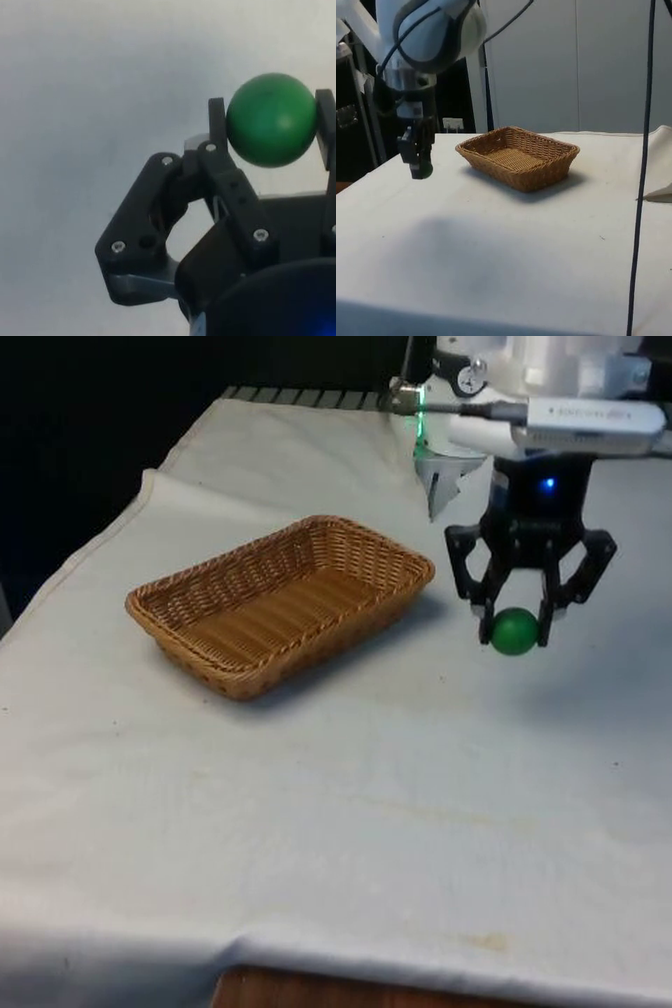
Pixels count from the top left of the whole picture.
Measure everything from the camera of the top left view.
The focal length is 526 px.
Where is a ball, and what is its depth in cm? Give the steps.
Location: (272, 119)
Edge pixels: (271, 73), (271, 167)
Size in the image = 167 − 73 = 94 px
Real size ≈ 3.6 cm
Depth = focal length × real size / size in the image = 526 × 3.6 / 94 = 20.1 cm
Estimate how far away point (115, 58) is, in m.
0.334
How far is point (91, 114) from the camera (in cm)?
35.6
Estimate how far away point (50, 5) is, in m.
0.314
